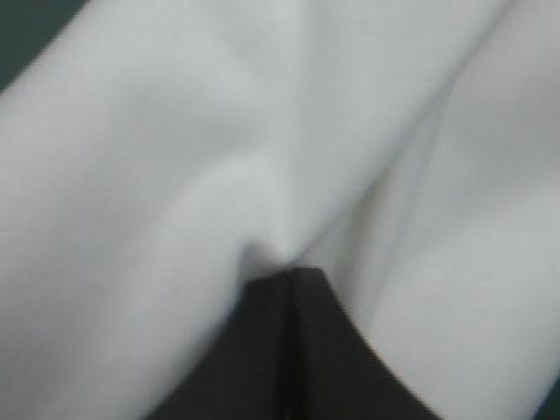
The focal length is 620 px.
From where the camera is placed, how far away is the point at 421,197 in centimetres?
13.1

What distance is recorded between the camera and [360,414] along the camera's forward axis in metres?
0.073

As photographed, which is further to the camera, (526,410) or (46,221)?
(526,410)

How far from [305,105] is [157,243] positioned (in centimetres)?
3.8

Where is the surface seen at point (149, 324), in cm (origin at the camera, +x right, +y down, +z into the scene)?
(-2.3, 2.0, 11.4)

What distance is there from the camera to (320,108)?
119mm

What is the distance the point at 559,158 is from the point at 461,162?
24 mm

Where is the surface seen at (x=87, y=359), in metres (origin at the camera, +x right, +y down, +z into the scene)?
(-0.034, 0.026, 0.113)

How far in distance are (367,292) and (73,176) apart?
61mm

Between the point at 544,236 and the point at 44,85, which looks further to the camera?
the point at 544,236

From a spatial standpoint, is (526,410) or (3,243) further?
(526,410)

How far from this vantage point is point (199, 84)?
0.373 feet

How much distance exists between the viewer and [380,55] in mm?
122

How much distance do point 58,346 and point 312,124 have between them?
0.061m

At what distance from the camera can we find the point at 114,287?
0.373 ft

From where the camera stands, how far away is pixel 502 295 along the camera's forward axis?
13.4cm

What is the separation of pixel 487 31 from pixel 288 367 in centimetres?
8.1

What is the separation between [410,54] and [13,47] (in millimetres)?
76

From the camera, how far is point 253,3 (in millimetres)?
116

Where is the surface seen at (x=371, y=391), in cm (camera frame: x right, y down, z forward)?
(1.1, 2.2, 7.8)

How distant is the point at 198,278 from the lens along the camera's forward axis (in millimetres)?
115
